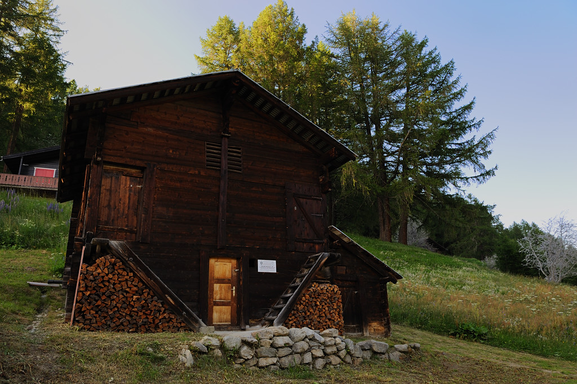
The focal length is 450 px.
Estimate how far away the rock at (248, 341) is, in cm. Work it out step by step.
Opposite edges: (242, 342), (257, 340)
Actual span ≈ 31.9 cm
Apparent span = √((257 - 242)² + (342 - 340)²) = 15 px
Depth = focal length · actual span / apparent span = 450 · 31.9 / 15 = 957.0 cm
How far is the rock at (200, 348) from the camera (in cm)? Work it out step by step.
Opposite edges: (191, 343), (207, 351)
Actual span ≈ 37.9 cm
Apparent span = √((207 - 191)² + (351 - 343)²) = 18 px
Depth = focal length · actual span / apparent span = 450 · 37.9 / 18 = 947.5 cm
